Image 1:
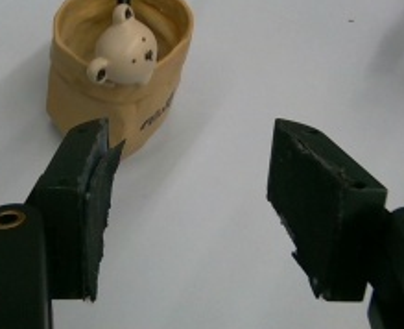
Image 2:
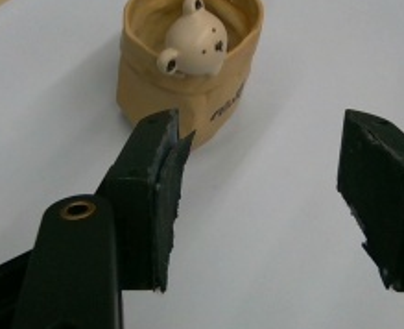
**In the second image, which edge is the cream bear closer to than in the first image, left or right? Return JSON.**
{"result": "right"}

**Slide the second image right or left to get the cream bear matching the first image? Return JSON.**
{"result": "left"}

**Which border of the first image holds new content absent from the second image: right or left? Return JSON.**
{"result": "right"}

